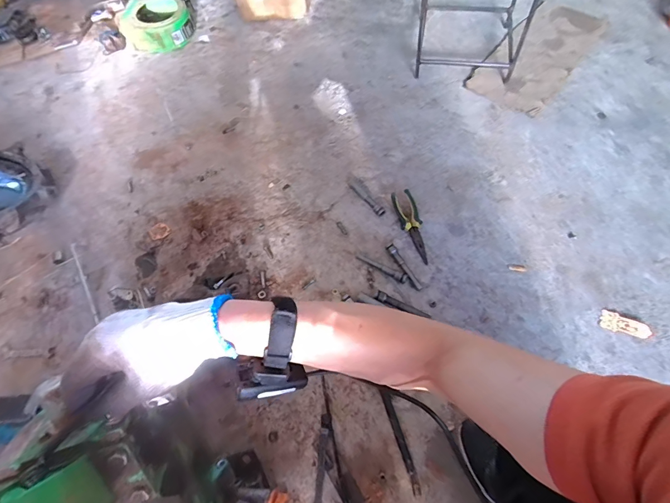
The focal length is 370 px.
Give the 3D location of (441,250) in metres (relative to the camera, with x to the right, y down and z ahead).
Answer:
(0.260, -0.003, 0.906)

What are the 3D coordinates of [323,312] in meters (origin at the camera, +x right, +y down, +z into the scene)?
(-0.012, 0.060, 0.365)

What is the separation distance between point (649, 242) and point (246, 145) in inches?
41.78

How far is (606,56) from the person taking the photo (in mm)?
1042

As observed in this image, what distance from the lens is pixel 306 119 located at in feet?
3.73

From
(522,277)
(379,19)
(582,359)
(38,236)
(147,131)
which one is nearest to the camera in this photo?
(582,359)

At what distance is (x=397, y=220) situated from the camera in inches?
36.94

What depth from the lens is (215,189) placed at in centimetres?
102.5

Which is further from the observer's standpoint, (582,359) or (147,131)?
(147,131)

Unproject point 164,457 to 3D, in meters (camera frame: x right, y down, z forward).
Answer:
(-0.194, 0.234, 0.424)

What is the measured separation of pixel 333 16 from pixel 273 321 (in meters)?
1.39

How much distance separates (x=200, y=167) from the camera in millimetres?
1067

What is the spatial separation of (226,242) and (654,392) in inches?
33.67

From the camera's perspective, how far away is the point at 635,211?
89.3 centimetres

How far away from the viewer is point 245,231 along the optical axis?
3.134 feet

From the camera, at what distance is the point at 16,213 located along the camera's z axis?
87.9 cm

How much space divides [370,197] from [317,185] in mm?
152

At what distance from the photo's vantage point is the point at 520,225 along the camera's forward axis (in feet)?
2.98

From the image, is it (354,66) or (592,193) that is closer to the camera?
(592,193)

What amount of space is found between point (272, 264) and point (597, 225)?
0.79 metres

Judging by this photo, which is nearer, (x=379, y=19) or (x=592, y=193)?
(x=592, y=193)

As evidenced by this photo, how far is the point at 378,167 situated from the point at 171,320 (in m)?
0.81

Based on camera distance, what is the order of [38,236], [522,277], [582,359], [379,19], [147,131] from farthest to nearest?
[379,19] > [147,131] > [38,236] > [522,277] > [582,359]
